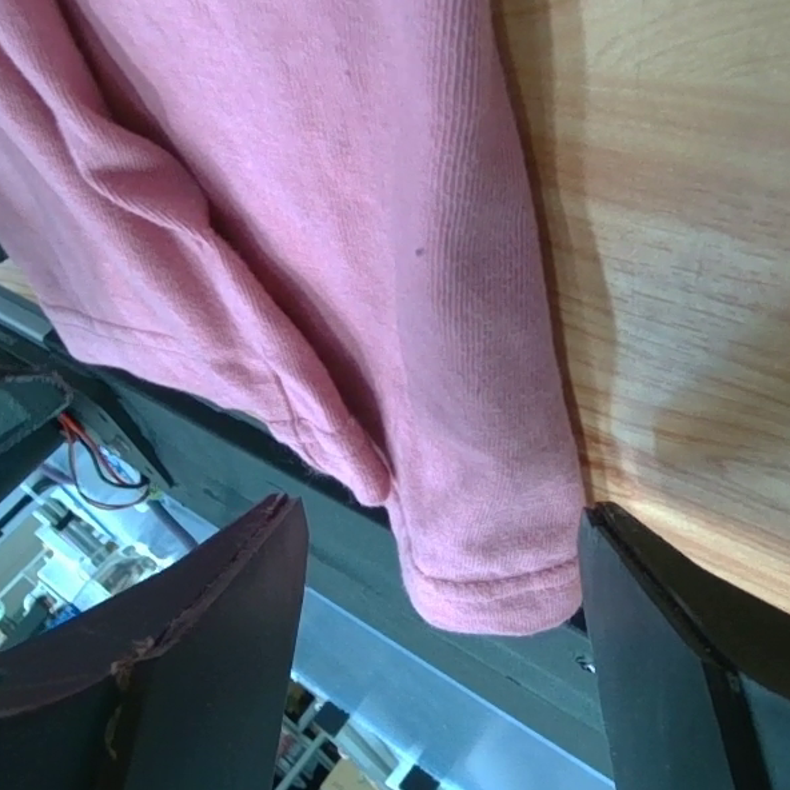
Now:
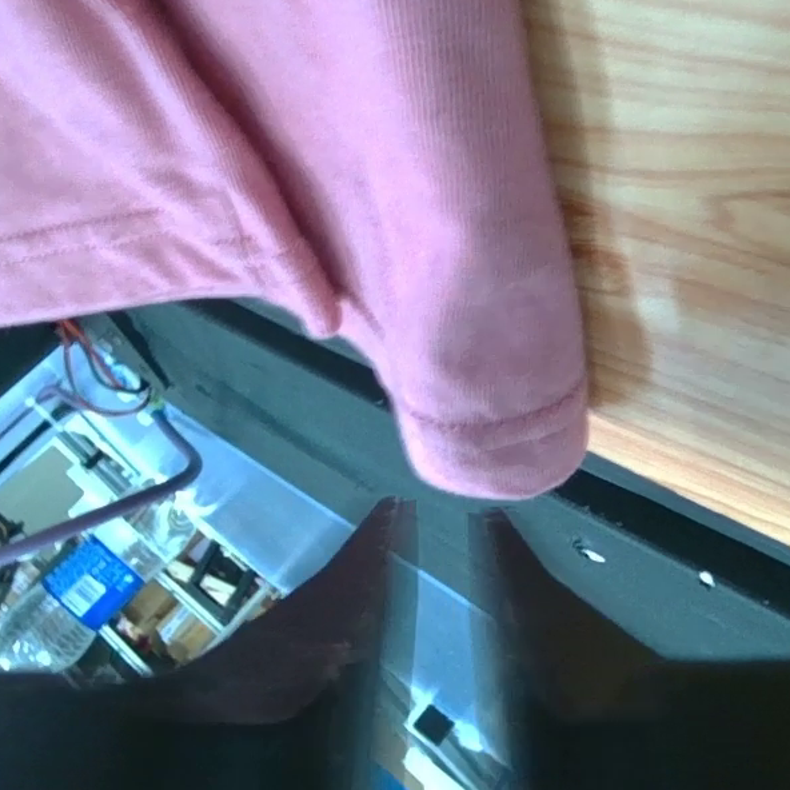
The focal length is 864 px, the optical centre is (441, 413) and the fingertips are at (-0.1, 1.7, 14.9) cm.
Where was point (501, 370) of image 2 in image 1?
[512, 546]
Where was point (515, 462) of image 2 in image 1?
[520, 607]
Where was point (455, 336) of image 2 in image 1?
[478, 527]
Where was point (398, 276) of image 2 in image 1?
[428, 472]
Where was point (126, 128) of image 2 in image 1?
[190, 328]
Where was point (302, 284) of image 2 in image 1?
[352, 459]
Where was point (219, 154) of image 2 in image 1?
[279, 347]
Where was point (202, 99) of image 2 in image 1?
[264, 303]
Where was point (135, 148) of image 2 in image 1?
[200, 344]
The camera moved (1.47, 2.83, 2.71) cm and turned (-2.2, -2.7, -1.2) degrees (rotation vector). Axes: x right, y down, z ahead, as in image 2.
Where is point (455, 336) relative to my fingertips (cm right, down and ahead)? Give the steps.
Match in image 1: (478, 527)
Lens distortion: small
With the camera's turn undone = (478, 527) rotated by (2.2, 2.7, 1.2) degrees = (517, 495)
Shift in y = 495 - 336 = 159 px
Pixels from centre = 495 - 413 = 82 px
Depth = (focal length · move down - pixels from centre · move ahead) / shift = (864 · 2.83 - 82 · 2.71) / 159 = (2445.12 - 222.22) / 159 = 2222.9 / 159 = 14.0 cm
Right of the camera = (x - centre x) · depth / focal length = (455 - 441) · 14.0 / 864 = 0.2 cm
Down from the camera = (y - centre y) · depth / focal length = (336 - 413) · 14.0 / 864 = -1.2 cm
Offset = (right, down, depth) - fingertips = (0.2, -1.2, 14.0) - (-0.1, 1.7, 14.9) = (0.3, -2.9, -0.9) cm
Is that point where the fingertips would close? no
